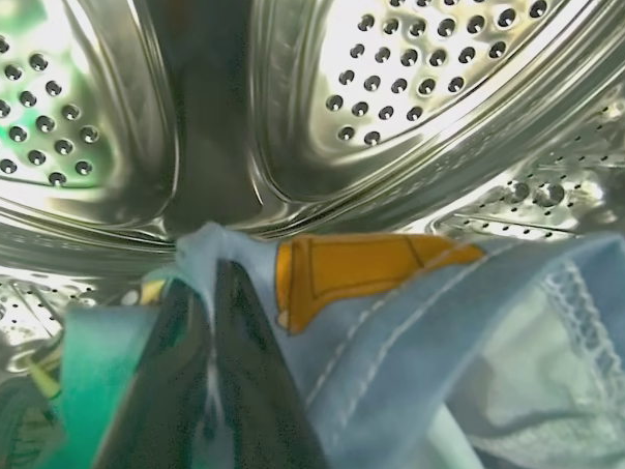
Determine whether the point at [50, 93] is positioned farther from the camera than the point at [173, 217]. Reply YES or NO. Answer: NO.
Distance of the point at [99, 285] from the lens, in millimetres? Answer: About 282mm.
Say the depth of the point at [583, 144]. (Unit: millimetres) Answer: About 279mm.
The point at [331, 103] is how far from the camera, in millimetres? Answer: About 281mm.
